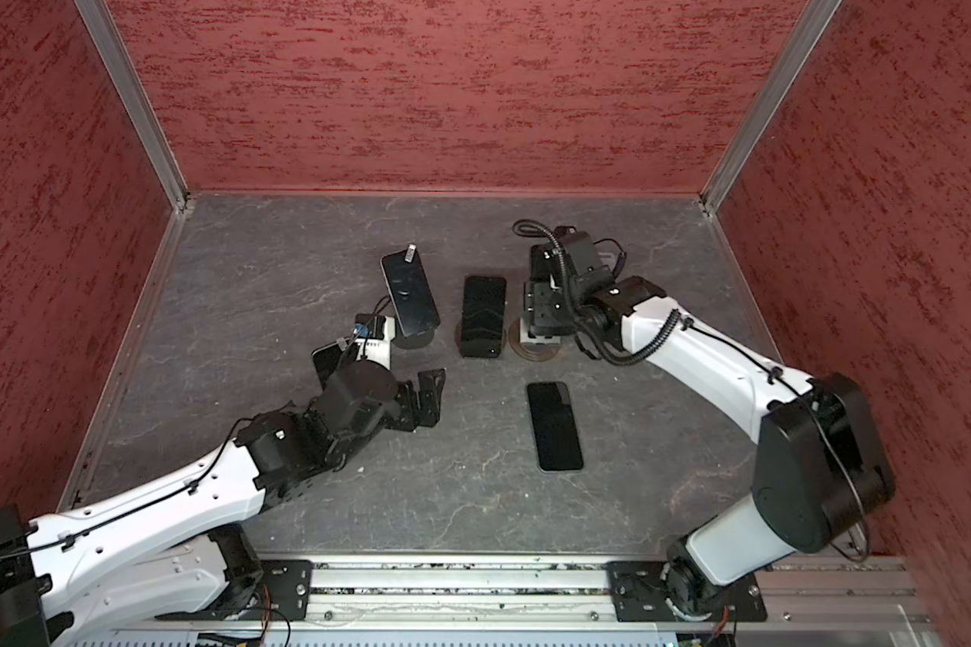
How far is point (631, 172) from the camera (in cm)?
121.5
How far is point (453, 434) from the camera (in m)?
0.90
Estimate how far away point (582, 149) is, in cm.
116.9
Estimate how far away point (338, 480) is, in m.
0.85
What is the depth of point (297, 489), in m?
0.55
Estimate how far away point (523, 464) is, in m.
0.87
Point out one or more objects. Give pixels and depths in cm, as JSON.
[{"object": "white-edged black phone", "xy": [557, 437], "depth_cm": 88.6}, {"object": "black phone on wooden stand", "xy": [483, 299], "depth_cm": 92.1}, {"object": "purple phone on stand", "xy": [408, 284], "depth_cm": 96.2}]
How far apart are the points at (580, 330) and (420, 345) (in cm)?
39.2
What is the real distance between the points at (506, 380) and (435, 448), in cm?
17.0
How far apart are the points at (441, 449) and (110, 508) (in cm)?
52.0
